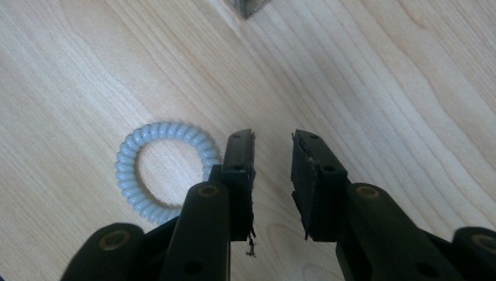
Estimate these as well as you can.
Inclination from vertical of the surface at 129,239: 16 degrees
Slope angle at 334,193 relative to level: 14 degrees
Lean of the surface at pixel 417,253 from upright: 18 degrees
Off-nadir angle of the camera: 3 degrees
